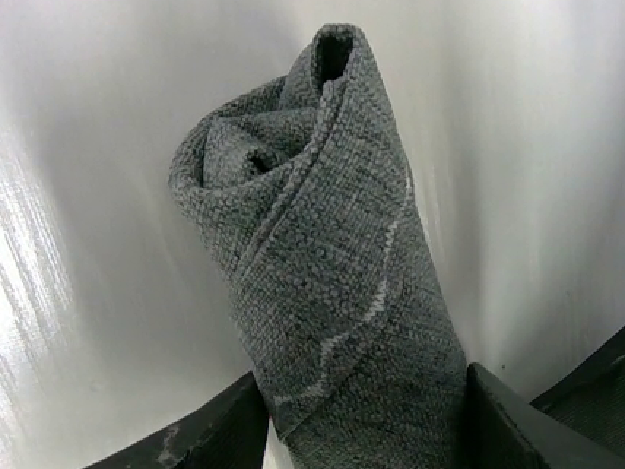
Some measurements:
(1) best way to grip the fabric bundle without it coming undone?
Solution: Squeeze gently across the middle, keep the layers together
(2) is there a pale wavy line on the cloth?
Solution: Yes, there is
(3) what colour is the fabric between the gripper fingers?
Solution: Dark grey
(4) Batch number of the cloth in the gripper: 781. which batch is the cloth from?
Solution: The cloth is from batch 781.
